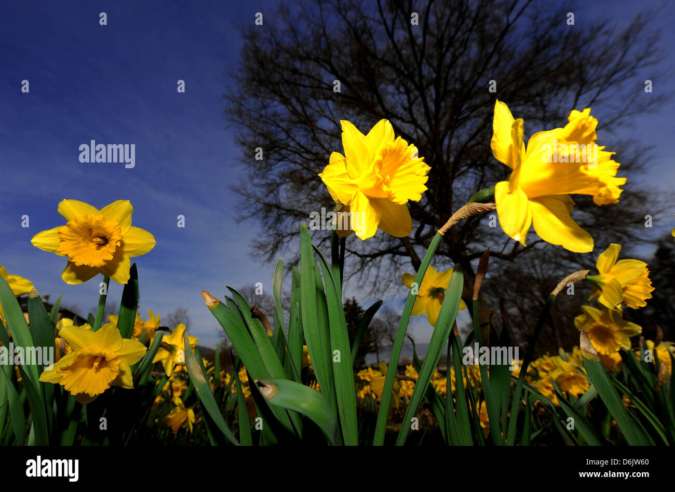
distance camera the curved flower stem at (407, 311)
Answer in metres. About 0.275 m
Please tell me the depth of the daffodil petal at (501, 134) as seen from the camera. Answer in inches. About 9.6 in
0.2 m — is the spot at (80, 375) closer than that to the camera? No
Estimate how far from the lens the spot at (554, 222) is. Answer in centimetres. About 25.2 cm
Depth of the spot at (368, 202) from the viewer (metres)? About 0.274 m
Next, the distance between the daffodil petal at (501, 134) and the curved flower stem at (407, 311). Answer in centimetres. About 12.0 cm
